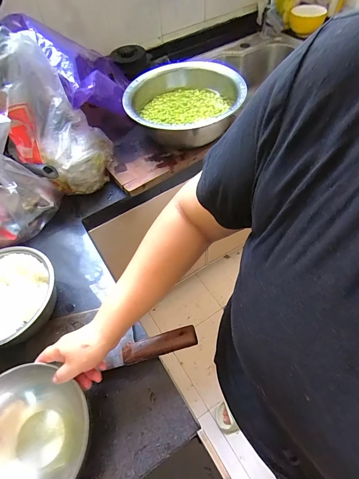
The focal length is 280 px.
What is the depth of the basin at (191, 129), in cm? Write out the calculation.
Edge pixels: (122, 96), (246, 96)
Real span ≈ 32.2 cm
Apparent span = 246 − 122 = 124 px
Distance from the camera = focal length × real span / apparent span = 280 × 32.2 / 124 = 72.7 cm
